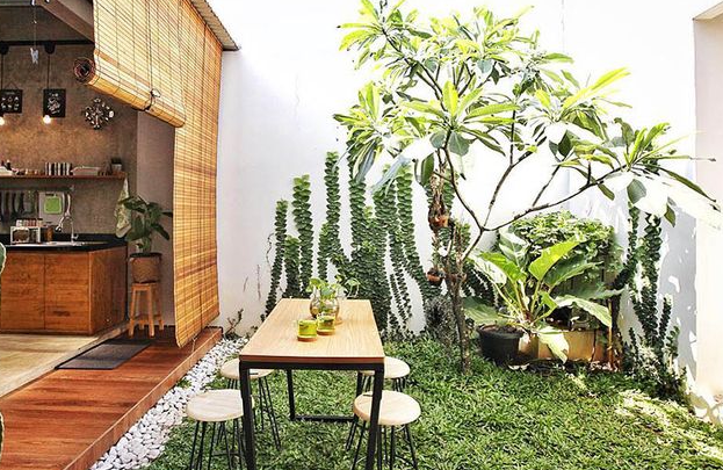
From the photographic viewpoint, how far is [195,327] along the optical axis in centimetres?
439

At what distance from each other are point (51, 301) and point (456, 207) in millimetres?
3960

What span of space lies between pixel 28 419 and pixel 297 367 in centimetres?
195

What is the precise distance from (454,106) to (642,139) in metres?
1.27

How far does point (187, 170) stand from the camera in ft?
13.9

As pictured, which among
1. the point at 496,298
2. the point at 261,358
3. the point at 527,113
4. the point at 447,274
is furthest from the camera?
the point at 496,298

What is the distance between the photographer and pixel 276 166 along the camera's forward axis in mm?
5338

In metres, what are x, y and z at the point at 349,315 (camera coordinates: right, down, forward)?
(-0.07, 0.46, 2.99)

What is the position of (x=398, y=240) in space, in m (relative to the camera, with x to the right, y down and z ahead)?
(0.37, 0.06, 5.32)

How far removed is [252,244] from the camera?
5.34 meters

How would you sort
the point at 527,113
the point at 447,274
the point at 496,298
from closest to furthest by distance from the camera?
the point at 527,113
the point at 447,274
the point at 496,298

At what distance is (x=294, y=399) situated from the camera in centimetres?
342

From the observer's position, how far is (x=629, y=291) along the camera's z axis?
14.4 ft

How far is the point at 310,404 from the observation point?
3.53 metres

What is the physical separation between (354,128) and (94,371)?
2.69 meters

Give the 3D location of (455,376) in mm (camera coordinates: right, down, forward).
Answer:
(712, 1078, 4024)

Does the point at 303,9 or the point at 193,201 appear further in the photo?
the point at 303,9

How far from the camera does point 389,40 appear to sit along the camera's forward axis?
146 inches

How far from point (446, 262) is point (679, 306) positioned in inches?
64.6

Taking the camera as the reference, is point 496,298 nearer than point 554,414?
No

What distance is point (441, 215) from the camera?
153 inches

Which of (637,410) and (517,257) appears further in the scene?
(517,257)

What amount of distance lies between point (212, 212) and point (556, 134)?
3249 mm
